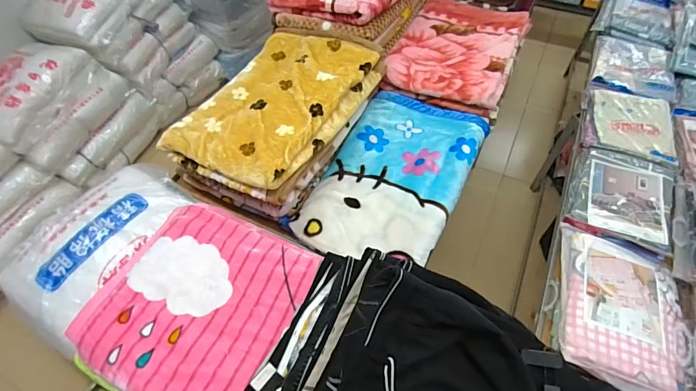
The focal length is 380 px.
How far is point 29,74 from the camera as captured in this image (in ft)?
5.192

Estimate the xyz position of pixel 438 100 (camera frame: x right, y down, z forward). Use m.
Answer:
(0.333, -0.350, 1.387)

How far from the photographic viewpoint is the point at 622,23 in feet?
5.235

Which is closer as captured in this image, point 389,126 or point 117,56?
point 389,126

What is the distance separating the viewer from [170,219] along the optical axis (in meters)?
1.114

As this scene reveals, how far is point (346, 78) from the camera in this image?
4.079ft

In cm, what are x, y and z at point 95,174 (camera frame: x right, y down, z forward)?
(-119.4, -10.0, 178.6)

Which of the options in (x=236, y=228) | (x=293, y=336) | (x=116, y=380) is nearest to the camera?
(x=293, y=336)

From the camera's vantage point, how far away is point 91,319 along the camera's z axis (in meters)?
0.937

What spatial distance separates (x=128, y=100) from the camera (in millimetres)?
1854

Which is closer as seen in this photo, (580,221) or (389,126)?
(580,221)

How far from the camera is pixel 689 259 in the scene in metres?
1.033

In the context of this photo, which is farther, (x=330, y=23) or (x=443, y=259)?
(x=443, y=259)

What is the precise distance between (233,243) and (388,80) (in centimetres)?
81.2

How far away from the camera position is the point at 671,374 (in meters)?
0.902

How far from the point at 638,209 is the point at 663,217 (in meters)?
0.062

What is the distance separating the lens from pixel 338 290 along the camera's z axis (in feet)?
2.364

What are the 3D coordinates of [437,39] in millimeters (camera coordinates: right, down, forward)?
(364, -637, 1542)

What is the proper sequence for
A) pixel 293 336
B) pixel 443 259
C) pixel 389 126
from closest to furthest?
1. pixel 293 336
2. pixel 389 126
3. pixel 443 259

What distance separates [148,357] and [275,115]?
0.746 m

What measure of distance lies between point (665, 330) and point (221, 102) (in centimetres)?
142.2

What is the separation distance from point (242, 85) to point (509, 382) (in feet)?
3.894

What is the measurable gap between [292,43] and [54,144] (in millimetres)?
1131
